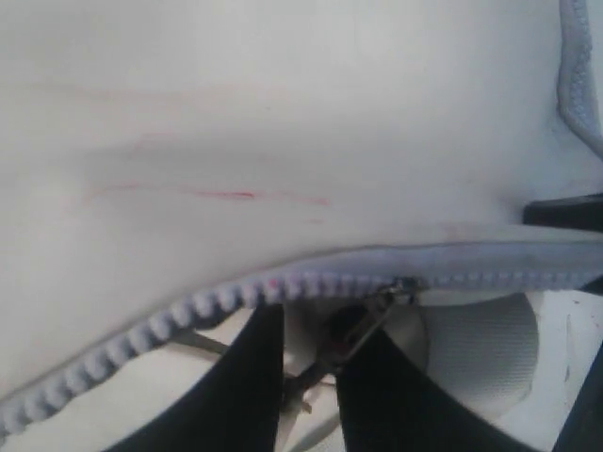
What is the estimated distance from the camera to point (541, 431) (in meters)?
0.346

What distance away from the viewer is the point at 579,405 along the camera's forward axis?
0.369m

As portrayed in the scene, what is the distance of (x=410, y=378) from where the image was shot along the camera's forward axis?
81 mm

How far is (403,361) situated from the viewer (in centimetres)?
8.5

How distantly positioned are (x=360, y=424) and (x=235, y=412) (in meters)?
0.027

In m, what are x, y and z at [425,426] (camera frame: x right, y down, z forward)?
(0.018, 0.031, 0.066)

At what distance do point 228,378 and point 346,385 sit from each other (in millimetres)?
30

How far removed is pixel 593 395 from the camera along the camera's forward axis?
0.376 meters

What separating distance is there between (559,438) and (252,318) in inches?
14.27

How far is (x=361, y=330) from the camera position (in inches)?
3.82

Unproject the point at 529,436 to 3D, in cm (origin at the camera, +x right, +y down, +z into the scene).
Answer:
(16.7, 16.8, 34.0)

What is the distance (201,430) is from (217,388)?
12mm

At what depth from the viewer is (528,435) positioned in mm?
339

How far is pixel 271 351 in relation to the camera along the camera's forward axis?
9.0 centimetres

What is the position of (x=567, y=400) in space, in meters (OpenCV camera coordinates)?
(0.208, 0.152, 0.364)

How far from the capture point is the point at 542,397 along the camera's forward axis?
0.348 metres
